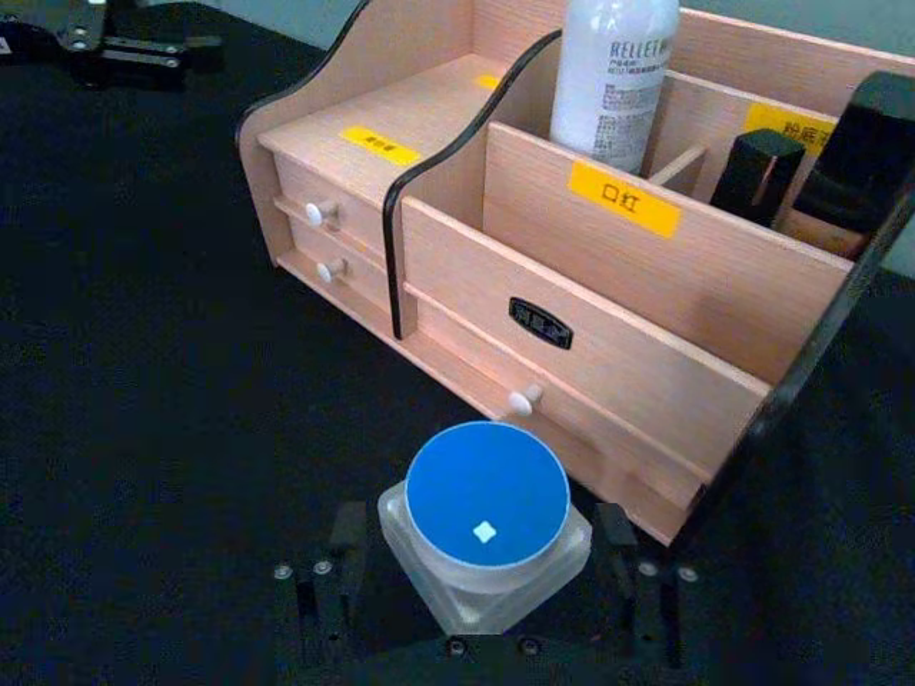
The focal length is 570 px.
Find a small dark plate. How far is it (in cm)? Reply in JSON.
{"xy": [542, 323], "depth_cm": 21.7}
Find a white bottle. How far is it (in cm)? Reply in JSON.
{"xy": [615, 65], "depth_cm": 21.7}
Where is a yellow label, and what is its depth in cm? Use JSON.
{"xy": [625, 197], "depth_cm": 22.8}
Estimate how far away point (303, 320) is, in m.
0.318
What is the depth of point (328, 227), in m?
0.299
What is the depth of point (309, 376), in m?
0.289
